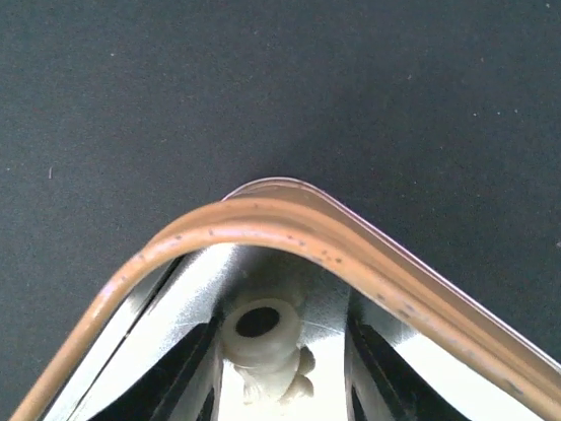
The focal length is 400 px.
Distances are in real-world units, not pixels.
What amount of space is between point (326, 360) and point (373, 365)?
27mm

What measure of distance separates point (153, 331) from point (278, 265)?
1.34 inches

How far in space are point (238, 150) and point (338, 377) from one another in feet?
0.196

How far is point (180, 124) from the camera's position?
9.7 cm

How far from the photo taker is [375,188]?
0.317ft

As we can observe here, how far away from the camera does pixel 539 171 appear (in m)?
0.094

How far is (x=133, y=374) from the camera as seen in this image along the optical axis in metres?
0.096

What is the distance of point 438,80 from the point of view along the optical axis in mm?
92

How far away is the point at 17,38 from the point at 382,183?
0.317 feet

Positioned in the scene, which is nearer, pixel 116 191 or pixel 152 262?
pixel 152 262

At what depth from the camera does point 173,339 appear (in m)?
0.094

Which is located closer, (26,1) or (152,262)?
(152,262)

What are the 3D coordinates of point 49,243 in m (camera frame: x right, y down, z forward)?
(-0.061, 0.009, 0.104)

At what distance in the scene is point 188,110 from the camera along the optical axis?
97mm

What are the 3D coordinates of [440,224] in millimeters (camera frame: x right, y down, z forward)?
(39, 3, 97)

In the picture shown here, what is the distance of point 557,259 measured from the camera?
0.096 meters

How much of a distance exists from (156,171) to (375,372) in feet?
0.223

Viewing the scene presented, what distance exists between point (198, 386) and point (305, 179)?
51 mm

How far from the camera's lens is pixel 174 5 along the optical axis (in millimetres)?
94

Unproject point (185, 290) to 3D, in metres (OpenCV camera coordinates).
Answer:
(-0.022, 0.018, 0.090)
